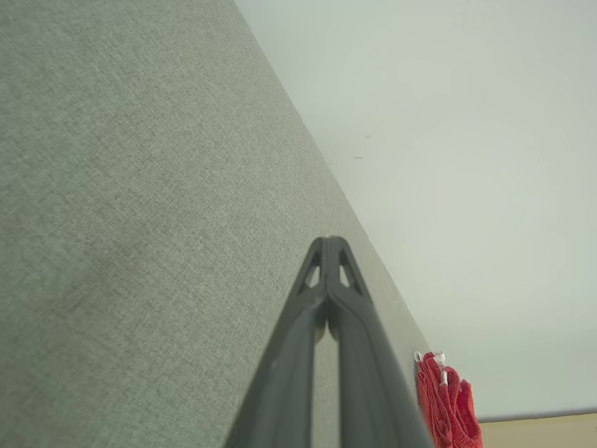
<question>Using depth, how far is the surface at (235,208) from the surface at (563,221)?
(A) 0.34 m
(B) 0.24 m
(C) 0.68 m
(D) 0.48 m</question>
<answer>(C)</answer>
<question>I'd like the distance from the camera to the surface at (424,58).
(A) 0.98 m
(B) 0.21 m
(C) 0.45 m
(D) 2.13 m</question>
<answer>(C)</answer>
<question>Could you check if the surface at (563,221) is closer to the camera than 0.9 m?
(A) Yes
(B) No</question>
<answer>(A)</answer>
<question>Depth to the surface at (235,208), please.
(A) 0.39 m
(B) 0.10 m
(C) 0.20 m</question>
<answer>(C)</answer>
